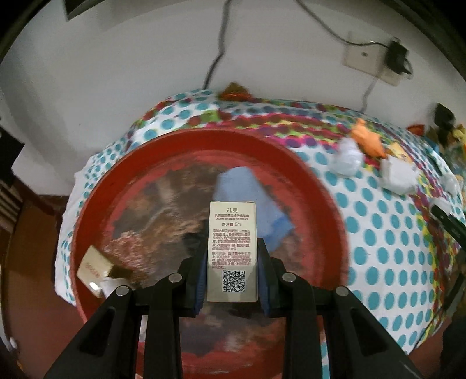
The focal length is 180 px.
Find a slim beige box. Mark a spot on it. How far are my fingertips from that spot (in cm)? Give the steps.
Where the fingertips would meet: pixel (232, 244), depth ~ 13.1 cm
Slim beige box: pixel (232, 251), depth ~ 9.9 cm
Forward = object depth - fingertip depth = 9.9 - 13.1 = -3.2 cm
Right of the fingertips ~ 0.0 cm
Down from the fingertips ~ -0.5 cm
Straight-line distance = sqrt(forward**2 + right**2 + down**2) = sqrt((-3.2)**2 + 0.0**2 + (-0.5)**2) = 3.2 cm
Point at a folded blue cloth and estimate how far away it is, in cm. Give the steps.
Position in the image: (247, 192)
Opposite edges: (220, 174), (287, 236)
Apparent size = sqrt((287 - 220)**2 + (236 - 174)**2) = 91 px
True size ~ 9.9 cm
Distance from the camera = focal length * true size / apparent size = 180 * 9.9 / 91 = 19.6 cm
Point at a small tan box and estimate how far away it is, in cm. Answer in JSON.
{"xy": [93, 267], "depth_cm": 13.8}
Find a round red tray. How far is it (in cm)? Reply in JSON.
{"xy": [99, 188], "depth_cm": 20.1}
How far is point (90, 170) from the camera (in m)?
0.452
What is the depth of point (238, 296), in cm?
8.8
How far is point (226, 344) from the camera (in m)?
0.139
